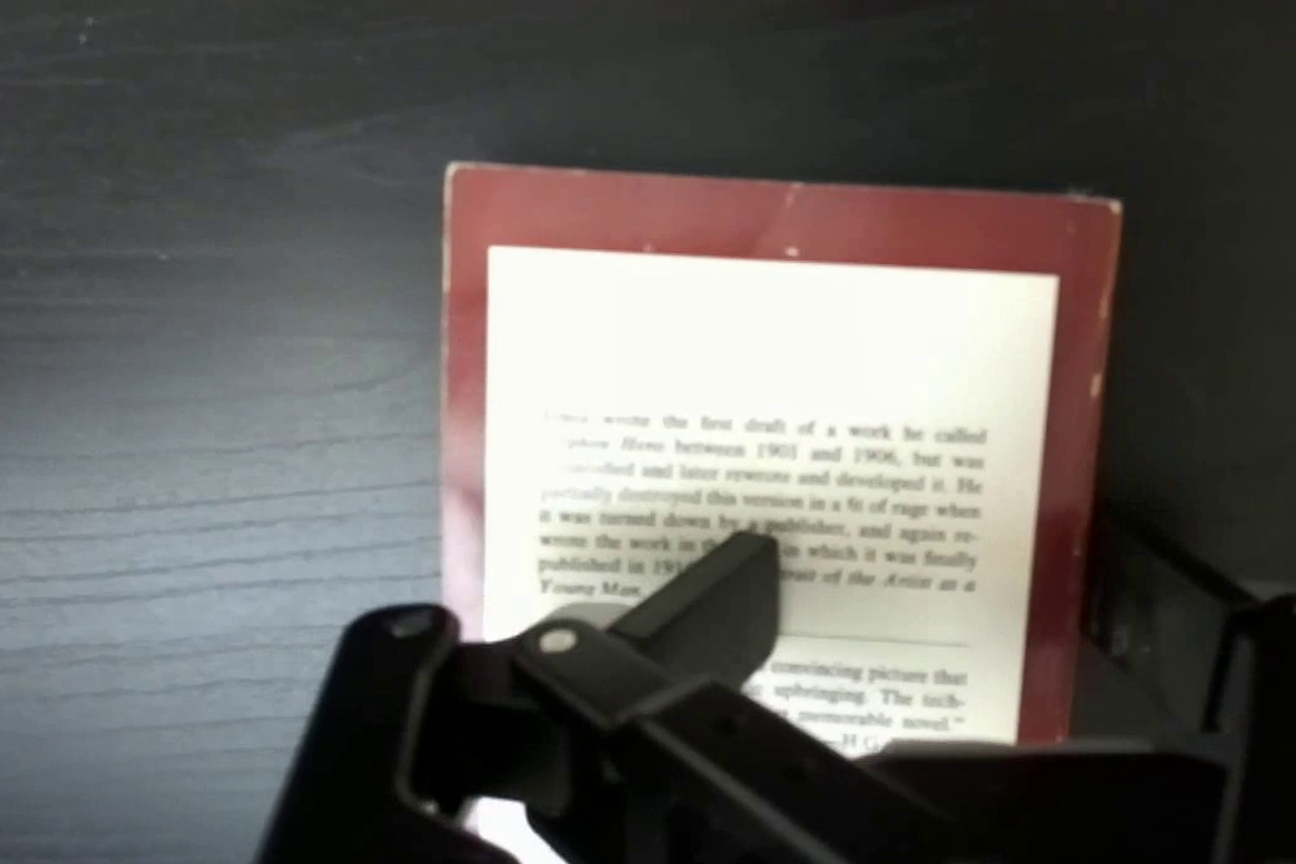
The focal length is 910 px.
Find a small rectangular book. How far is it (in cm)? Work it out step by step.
Location: (787, 361)
Edges: (443, 447), (1093, 481)
Span in the image = sqrt((1093 - 443)^2 + (481 - 447)^2) = 651 px
True span: about 10.8 cm
Depth = focal length * true span / span in the image = 910 * 10.8 / 651 = 15.1 cm
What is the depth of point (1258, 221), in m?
0.157
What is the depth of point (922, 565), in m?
0.153
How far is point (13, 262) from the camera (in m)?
0.161
